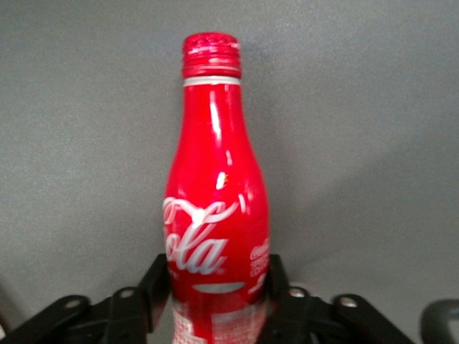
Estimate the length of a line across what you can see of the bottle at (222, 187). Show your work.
Actual span ~ 4.4 cm
Opposite edges: (165, 190), (264, 186)
Apparent span = sqrt((264 - 165)**2 + (190 - 186)**2) = 99 px
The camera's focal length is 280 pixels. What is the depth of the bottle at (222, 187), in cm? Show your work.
Distance = focal length * actual span / apparent span = 280 * 4.4 / 99 = 12.4 cm
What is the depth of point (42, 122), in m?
0.153
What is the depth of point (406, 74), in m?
0.154
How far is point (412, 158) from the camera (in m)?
0.160
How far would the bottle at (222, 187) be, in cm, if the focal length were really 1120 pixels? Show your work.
Distance = focal length * actual span / apparent span = 1120 * 4.4 / 99 = 49.8 cm
